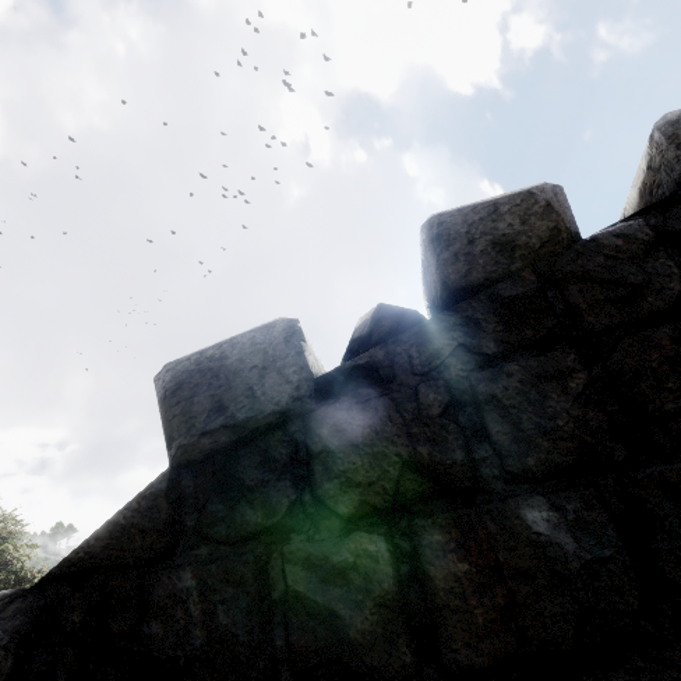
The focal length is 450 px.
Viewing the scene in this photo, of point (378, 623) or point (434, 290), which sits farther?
point (434, 290)

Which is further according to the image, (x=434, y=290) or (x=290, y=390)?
(x=434, y=290)

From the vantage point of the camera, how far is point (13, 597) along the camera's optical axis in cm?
163

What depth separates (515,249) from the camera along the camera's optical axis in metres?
1.89

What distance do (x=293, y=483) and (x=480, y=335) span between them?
0.92 m

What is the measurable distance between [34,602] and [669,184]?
3.15 metres

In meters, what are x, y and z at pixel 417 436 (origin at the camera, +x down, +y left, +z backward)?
(0.35, -0.28, -1.62)

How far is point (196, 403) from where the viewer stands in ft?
6.09

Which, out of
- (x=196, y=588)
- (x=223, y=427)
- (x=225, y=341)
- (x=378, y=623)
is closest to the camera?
(x=378, y=623)

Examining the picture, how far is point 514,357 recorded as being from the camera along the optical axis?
5.50 ft

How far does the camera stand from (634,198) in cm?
233

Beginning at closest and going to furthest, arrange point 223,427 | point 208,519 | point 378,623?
point 378,623 → point 208,519 → point 223,427

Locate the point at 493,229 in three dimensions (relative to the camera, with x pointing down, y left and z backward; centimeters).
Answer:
(-48, -66, -193)

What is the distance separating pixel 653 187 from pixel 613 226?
55cm

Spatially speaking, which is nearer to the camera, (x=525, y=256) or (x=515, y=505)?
(x=515, y=505)

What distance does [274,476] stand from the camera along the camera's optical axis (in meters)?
1.68

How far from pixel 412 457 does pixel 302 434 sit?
43 cm

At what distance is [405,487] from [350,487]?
7.6 inches

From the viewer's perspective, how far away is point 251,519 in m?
1.62

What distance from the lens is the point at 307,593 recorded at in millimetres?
1455

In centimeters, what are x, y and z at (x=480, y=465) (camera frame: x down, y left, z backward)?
(43, -48, -152)

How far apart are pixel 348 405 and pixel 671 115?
196 cm

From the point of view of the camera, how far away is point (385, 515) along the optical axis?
4.97 feet
